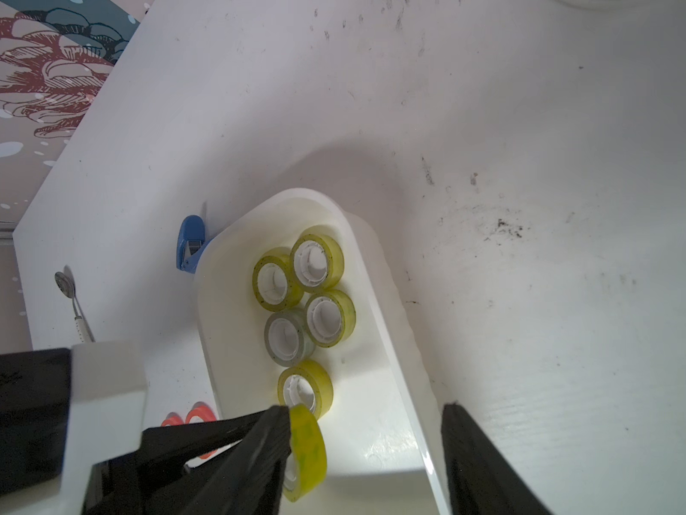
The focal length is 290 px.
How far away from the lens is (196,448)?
15.2cm

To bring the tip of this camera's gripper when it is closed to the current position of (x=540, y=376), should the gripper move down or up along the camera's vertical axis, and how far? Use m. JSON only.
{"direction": "down", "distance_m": 0.020}

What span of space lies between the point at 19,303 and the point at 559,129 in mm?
1031

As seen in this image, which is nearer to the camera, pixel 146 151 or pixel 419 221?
pixel 419 221

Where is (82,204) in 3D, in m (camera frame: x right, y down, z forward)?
(-0.432, -0.083, 0.509)

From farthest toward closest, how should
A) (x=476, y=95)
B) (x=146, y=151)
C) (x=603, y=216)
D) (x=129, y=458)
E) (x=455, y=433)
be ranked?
(x=146, y=151), (x=476, y=95), (x=603, y=216), (x=129, y=458), (x=455, y=433)

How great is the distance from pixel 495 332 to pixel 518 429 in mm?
60

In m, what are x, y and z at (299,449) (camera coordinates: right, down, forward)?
(-0.024, 0.101, 0.166)

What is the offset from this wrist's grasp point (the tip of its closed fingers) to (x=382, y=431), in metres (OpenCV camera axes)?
(0.026, 0.081, 0.137)

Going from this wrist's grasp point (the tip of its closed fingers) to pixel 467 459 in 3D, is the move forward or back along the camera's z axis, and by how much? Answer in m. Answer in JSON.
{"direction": "back", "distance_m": 0.022}

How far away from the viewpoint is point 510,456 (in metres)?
0.186

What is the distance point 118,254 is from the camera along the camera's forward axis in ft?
1.473

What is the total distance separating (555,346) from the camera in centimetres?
17.1

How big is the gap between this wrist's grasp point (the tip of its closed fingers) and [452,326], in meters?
0.128

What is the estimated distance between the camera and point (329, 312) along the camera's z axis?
25.1 cm

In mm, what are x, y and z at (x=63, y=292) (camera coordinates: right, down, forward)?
(-494, 58, 546)

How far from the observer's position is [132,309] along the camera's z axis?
43.5 centimetres

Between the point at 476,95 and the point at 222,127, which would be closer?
the point at 476,95

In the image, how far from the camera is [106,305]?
18.76 inches

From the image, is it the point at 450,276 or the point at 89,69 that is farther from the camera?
the point at 89,69

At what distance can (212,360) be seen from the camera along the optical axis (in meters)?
0.244

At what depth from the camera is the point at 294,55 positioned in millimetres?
268

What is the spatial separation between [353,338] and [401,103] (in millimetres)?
178

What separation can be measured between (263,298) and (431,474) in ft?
0.611

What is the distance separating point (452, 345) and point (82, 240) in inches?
23.75

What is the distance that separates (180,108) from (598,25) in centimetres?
40.1

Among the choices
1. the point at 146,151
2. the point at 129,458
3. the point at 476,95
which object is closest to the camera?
the point at 129,458
